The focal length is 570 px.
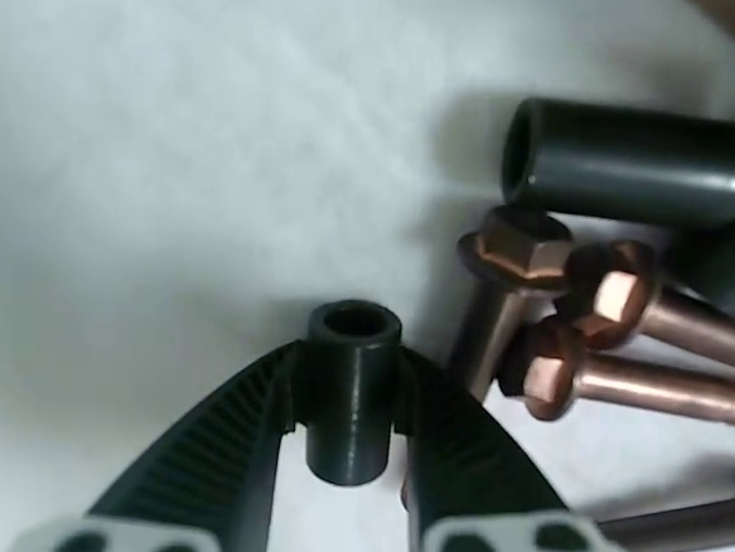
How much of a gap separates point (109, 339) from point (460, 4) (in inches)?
4.37

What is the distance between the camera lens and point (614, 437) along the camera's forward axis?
0.467 feet

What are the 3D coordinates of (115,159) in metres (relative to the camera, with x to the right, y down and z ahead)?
(-0.053, -0.025, 0.119)

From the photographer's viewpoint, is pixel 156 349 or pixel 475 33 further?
pixel 156 349

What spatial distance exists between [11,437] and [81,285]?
6.2cm

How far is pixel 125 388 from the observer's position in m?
0.15

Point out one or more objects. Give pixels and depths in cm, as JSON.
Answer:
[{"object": "small black sleeve", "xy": [353, 411], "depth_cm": 12.1}, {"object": "bigger black sleeve", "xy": [633, 164], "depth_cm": 9.9}]

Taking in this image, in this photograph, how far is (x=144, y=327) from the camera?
0.458 ft

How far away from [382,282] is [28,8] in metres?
0.09

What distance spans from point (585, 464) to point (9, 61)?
159mm

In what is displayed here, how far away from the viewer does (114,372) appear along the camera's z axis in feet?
0.48

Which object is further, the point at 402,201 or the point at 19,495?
the point at 19,495

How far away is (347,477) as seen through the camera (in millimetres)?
129

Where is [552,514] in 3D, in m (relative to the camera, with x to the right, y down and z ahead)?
(0.027, 0.034, 0.083)

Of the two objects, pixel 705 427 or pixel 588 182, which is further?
pixel 705 427

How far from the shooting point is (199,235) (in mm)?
127

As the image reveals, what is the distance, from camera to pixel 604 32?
0.10 meters

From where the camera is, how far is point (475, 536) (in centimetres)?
7.8
